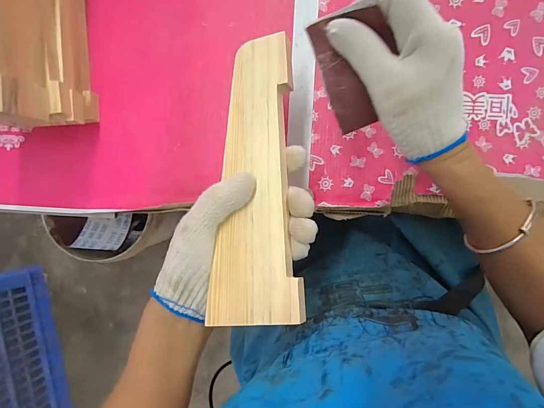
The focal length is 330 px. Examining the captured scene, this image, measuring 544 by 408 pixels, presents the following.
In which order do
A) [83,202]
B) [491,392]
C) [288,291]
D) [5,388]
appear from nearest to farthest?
[491,392] → [288,291] → [83,202] → [5,388]

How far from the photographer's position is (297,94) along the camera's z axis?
37.6 centimetres

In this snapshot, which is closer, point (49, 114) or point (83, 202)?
point (49, 114)

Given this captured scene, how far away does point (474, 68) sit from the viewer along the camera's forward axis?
0.35 m

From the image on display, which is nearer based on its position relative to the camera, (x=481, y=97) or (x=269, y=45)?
(x=269, y=45)

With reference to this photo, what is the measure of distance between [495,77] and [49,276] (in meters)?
1.43

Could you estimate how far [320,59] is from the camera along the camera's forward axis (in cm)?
26.1

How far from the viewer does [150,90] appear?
1.333ft

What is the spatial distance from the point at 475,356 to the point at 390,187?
0.662ft

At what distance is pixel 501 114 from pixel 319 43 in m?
0.24

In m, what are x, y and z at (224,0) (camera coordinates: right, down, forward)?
(-0.053, -0.233, 0.383)

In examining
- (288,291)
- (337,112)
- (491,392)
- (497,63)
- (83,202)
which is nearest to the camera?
(491,392)

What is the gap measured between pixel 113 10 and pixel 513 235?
1.573 feet

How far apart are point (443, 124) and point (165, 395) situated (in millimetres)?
315

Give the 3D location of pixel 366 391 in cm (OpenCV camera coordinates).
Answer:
(6.0, 11.7, 20.1)

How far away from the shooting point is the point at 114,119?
0.41 meters

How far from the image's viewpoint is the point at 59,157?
42.4cm

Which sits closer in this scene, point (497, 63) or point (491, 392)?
point (491, 392)

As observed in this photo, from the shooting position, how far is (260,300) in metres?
0.25

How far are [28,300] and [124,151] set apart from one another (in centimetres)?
110.6

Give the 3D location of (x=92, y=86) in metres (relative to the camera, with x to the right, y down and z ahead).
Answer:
(-0.209, -0.139, 0.410)

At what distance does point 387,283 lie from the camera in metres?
0.38

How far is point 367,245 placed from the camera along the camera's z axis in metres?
0.45
